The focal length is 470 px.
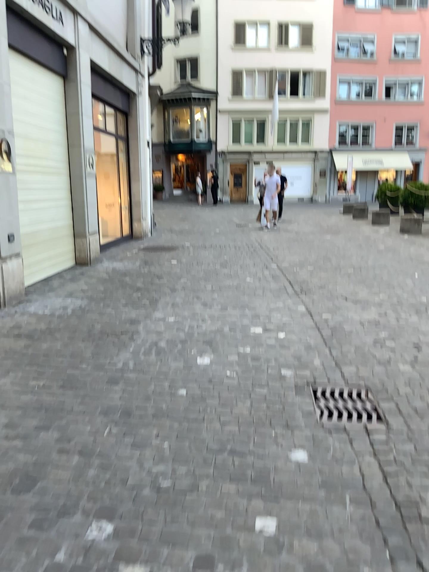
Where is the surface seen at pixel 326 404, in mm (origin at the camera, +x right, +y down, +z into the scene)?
(694, 769, 2928)

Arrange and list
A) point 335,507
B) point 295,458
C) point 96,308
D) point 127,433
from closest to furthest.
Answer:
point 335,507 → point 295,458 → point 127,433 → point 96,308

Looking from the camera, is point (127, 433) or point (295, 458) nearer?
point (295, 458)

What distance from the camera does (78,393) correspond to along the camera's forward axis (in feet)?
9.71

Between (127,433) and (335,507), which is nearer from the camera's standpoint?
(335,507)

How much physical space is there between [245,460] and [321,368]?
4.57ft

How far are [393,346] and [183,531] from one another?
2.69m

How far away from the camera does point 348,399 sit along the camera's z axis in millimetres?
2988

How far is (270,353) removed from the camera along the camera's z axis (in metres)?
3.79

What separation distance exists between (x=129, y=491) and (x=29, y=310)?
10.3 ft

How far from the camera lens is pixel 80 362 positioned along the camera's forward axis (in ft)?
11.4

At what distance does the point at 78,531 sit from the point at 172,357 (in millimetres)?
1897

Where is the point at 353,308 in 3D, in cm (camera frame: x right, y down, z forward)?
(146, 30, 498)

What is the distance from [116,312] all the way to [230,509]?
304 cm

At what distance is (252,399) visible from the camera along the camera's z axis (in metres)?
2.97

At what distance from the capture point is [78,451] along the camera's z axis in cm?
233

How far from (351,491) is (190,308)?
3022mm

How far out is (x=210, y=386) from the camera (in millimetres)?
3145

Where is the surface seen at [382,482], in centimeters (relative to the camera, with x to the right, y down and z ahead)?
(76, 91, 213)

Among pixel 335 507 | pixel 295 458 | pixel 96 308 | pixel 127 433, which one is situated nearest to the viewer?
pixel 335 507

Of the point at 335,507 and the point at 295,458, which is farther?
the point at 295,458

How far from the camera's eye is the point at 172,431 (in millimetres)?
2545

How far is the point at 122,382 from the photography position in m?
3.15
